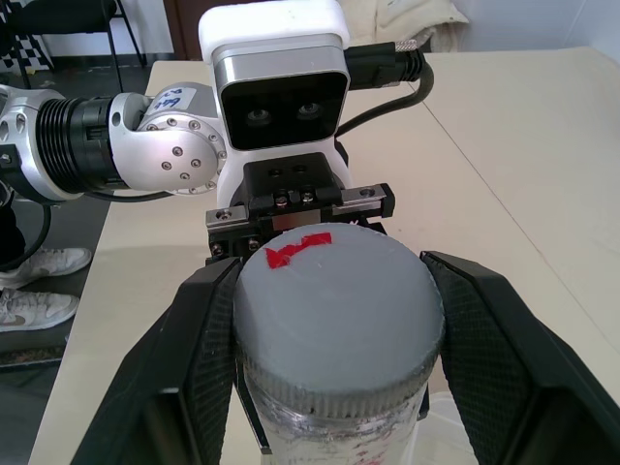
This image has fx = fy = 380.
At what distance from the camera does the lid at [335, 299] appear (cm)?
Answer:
about 8.3 cm
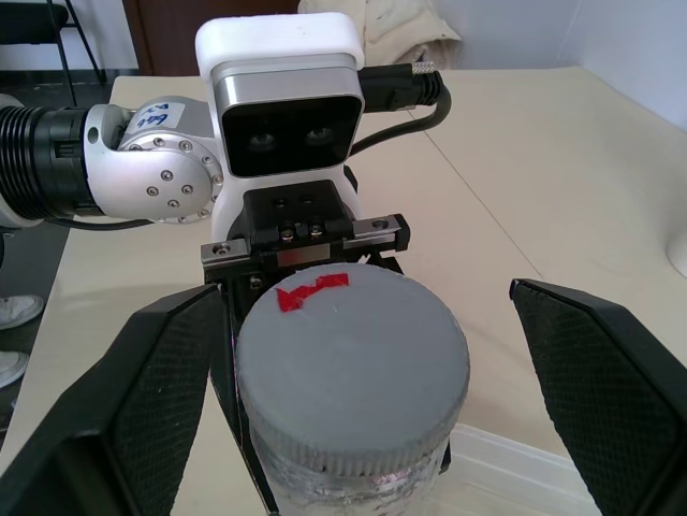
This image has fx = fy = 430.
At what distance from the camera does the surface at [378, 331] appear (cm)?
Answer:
about 8.7 cm
